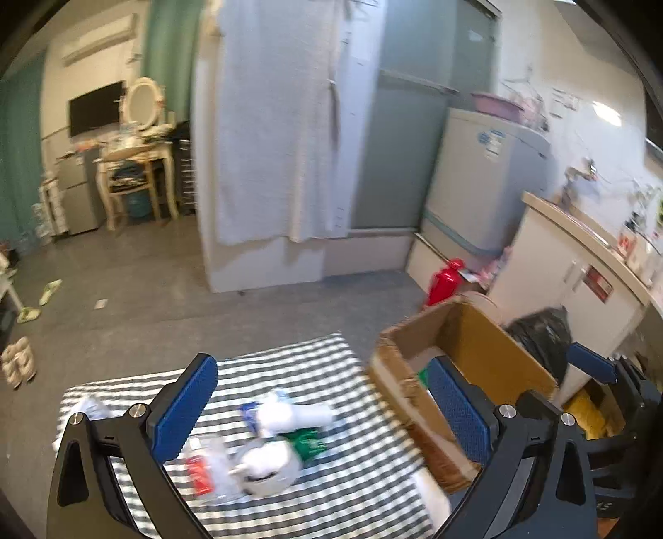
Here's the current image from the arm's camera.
Question: Let me know the depth of the striped cloth at (343, 489). Answer in a sentence.
Answer: That's 25 cm.

Question: Pixel (284, 164) further away than pixel (315, 237)?
Answer: no

Question: How distant is pixel (370, 311) from the striped cloth at (343, 489)? Tell me briefly.
Answer: About 106 cm apart.

Question: What distance separates pixel (287, 222) from the camera? Tell me briefly.
Answer: Approximately 112 cm.

